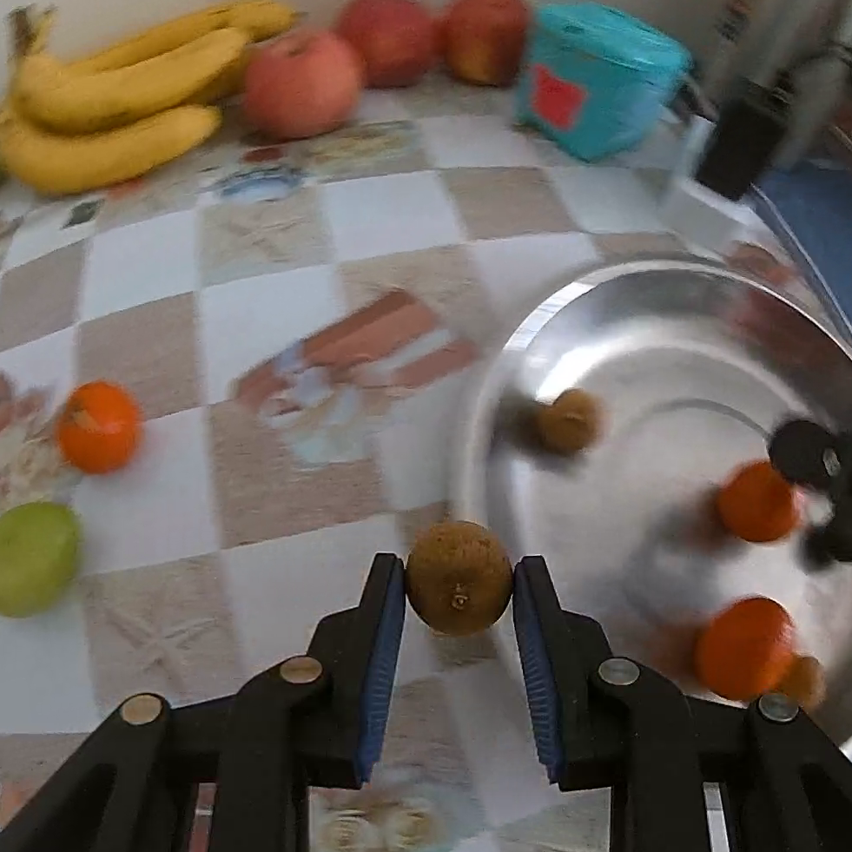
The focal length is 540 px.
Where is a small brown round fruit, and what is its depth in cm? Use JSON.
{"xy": [459, 568], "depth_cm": 11.1}
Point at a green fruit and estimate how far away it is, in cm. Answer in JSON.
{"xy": [25, 560], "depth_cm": 14.0}
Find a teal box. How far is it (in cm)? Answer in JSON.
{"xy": [599, 74], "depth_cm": 24.4}
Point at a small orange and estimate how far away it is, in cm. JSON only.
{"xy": [97, 426], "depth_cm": 16.6}
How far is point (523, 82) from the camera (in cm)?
29.3
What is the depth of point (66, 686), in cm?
14.9
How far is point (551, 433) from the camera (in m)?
0.202
